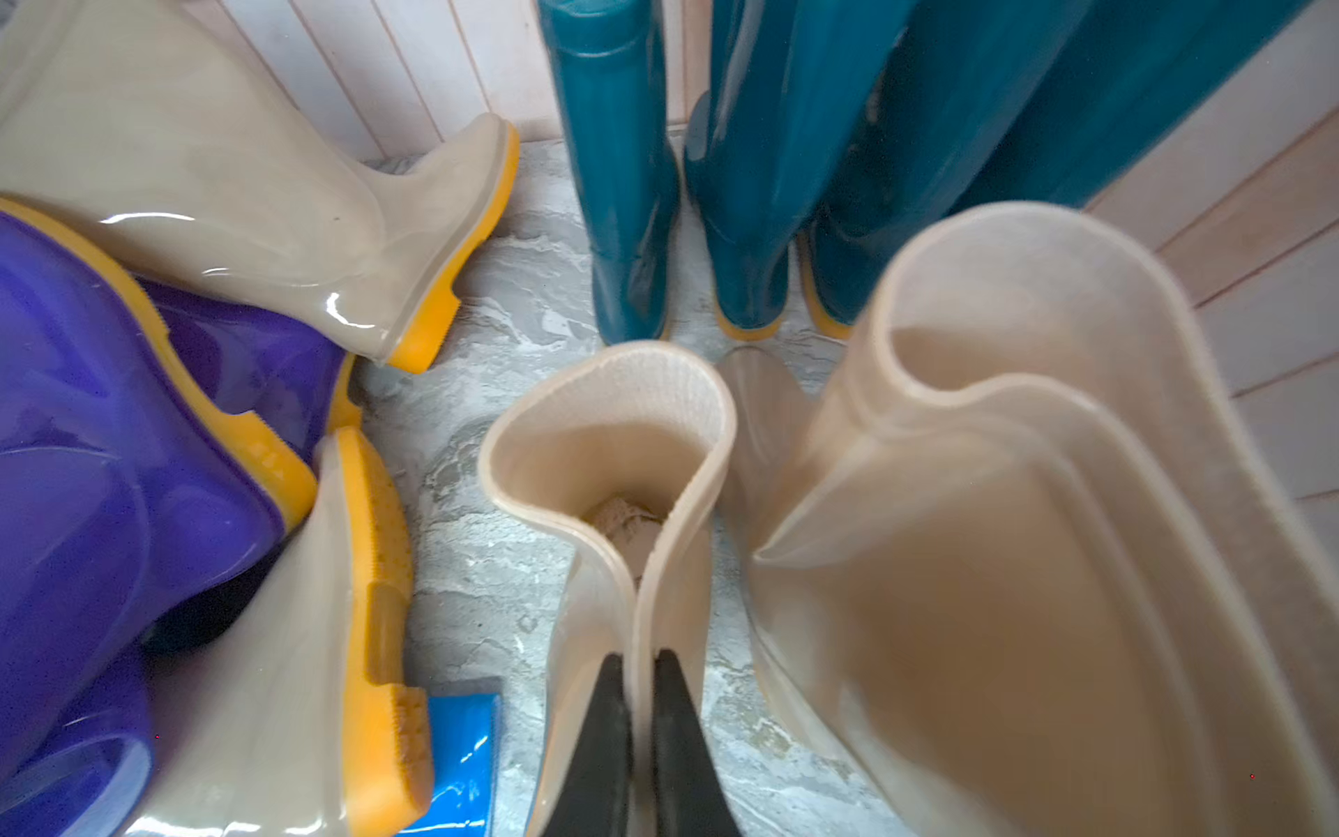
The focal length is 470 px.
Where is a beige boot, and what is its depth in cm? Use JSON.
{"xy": [160, 146], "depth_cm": 28.8}
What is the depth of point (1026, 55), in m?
0.172
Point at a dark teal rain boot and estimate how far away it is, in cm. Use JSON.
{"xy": [602, 36], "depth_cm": 15.5}
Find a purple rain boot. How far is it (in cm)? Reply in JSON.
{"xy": [150, 489], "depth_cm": 23.2}
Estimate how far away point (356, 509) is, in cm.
29.7
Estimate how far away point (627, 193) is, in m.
0.219
